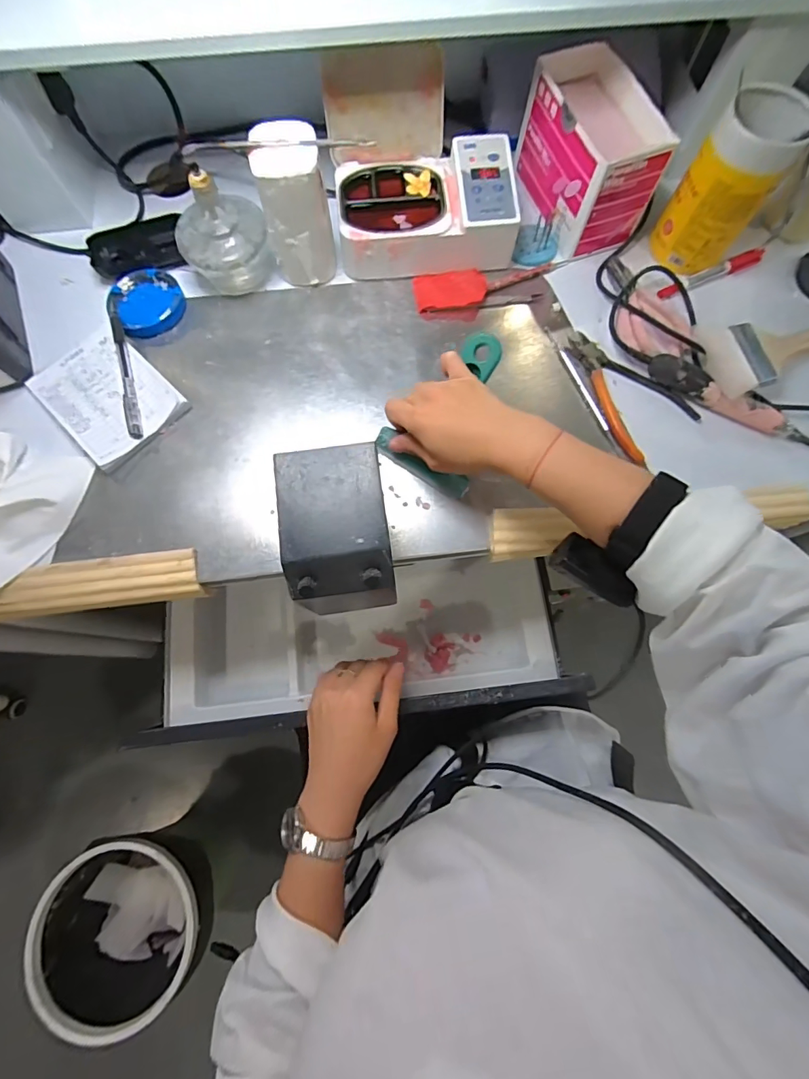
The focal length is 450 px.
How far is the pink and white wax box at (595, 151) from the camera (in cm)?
48.4
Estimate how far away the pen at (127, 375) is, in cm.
46.2
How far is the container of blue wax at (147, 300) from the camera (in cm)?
49.0
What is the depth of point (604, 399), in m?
0.46
